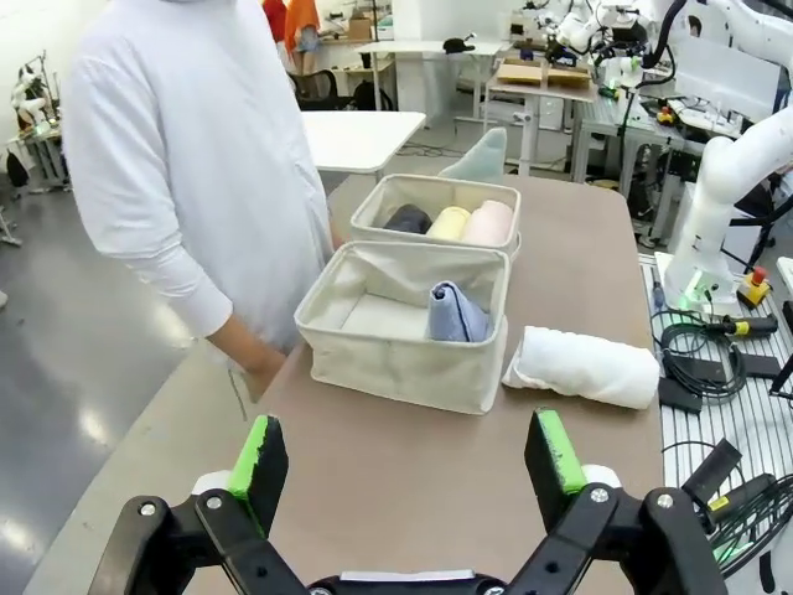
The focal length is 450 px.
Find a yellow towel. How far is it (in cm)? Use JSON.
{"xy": [450, 223], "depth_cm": 83.6}
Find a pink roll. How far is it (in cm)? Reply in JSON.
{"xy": [488, 226], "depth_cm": 80.4}
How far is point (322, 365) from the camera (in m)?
0.66
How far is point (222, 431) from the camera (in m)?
1.61
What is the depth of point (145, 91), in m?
0.48
